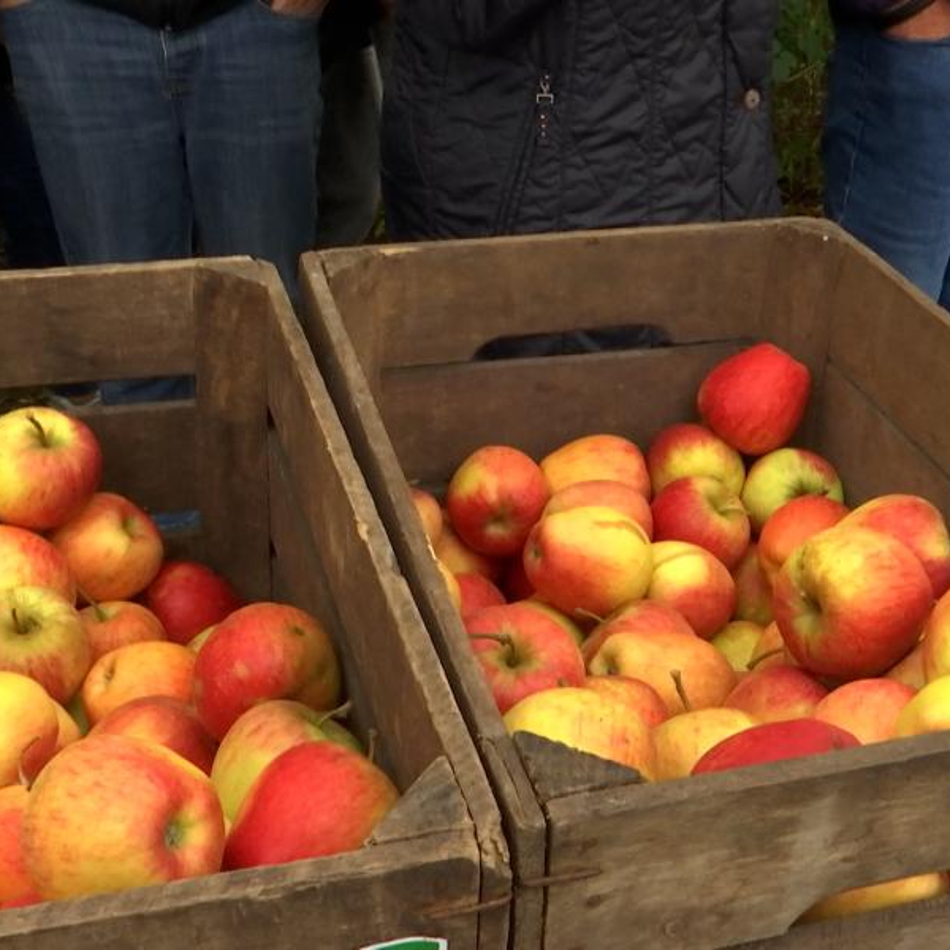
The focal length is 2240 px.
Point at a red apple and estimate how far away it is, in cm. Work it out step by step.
Position in the image: (119, 819)
Edge pixels: (24, 830), (219, 808)
Size in pixels = √((219 - 24)² + (830 - 808)²) = 196 px
Physical size ≈ 8.2 cm
Depth = focal length × physical size / size in pixels = 2240 × 8.2 / 196 = 93.7 cm
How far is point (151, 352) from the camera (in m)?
1.189
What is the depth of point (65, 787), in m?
0.946
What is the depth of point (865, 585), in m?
1.111
